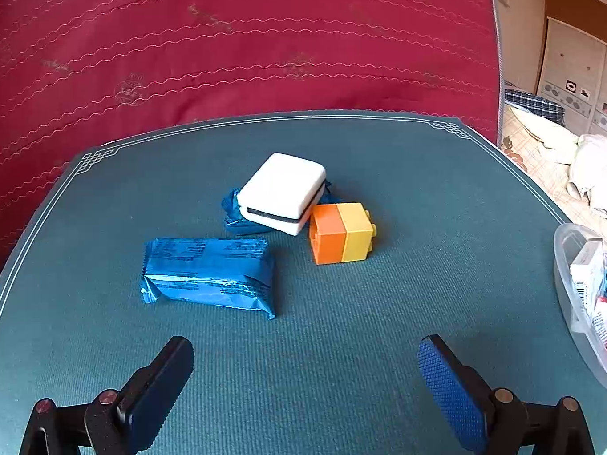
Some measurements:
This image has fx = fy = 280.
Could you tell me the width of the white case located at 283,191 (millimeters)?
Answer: 51mm
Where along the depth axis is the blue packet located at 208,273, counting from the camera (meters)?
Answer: 0.163m
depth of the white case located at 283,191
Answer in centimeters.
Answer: 18.1cm
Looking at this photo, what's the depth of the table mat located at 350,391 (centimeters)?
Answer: 14.1cm
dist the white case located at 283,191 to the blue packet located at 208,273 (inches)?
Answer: 2.9in
